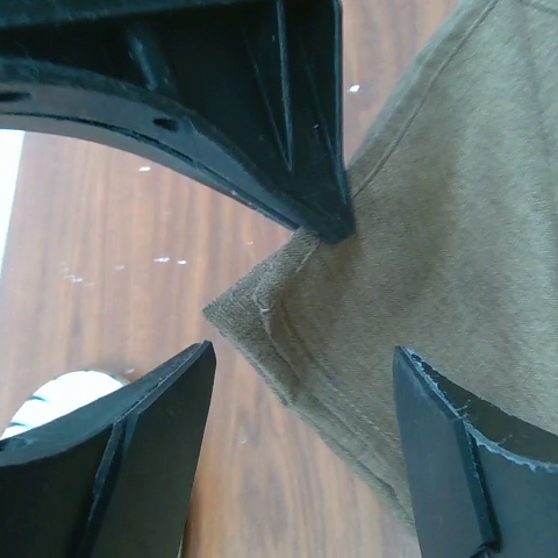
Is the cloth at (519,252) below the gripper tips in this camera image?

No.

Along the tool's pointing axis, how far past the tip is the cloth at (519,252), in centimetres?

6.6 centimetres in the pointing direction.

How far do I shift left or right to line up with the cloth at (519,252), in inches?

Roughly 3.8 inches to the right for the cloth at (519,252).

